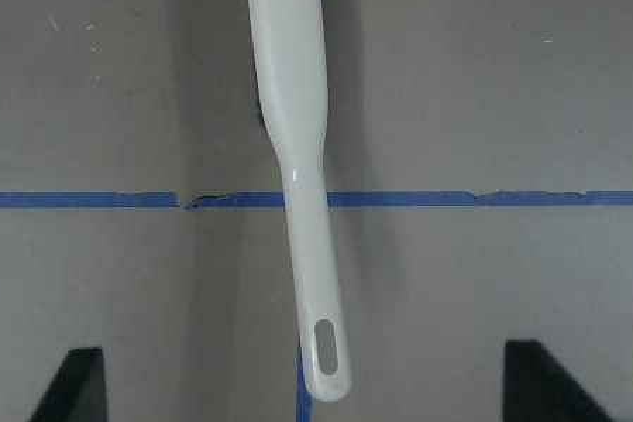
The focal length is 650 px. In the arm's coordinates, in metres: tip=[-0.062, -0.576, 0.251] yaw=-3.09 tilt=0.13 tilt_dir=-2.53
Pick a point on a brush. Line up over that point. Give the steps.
Brush: pixel (289, 64)
Where the gripper would land: (231, 202)
Error right in the picture ≈ 0.030 m
Error up in the picture ≈ 0.083 m
Picture right, in the arm's axes = (cos(yaw), sin(yaw)) = (cos(-3.09), sin(-3.09)) = (-0.999, -0.052)
Picture up, in the arm's axes = (-sin(yaw), cos(yaw)) = (0.052, -0.999)
Move = error right × picture right + error up × picture up = 0.030 × (-0.999, -0.052) + 0.083 × (0.052, -0.999) = (-0.026, -0.084) m
New position = tip + move = (-0.062, -0.576) + (-0.026, -0.084) = (-0.088, -0.660) m
Distance to move = √((-0.026)² + (-0.084)²) = 0.088 m
Lined up before moving (within 0.02 m)? 0.088 ≥ 0.02, so no
